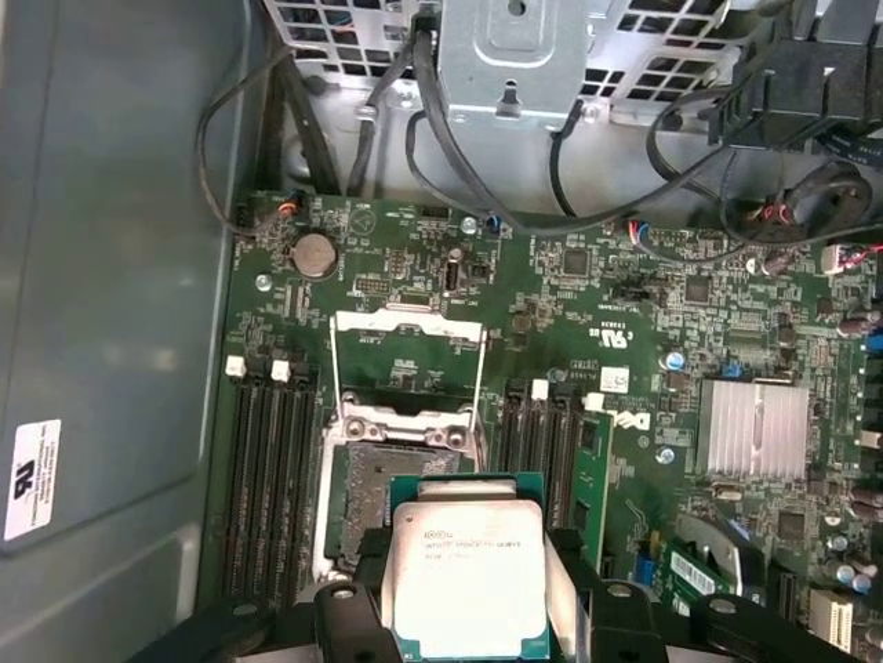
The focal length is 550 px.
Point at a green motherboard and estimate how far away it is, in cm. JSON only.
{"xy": [624, 334], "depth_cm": 25.7}
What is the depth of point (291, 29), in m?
0.235
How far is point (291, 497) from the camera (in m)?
0.252
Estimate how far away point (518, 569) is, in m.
0.153
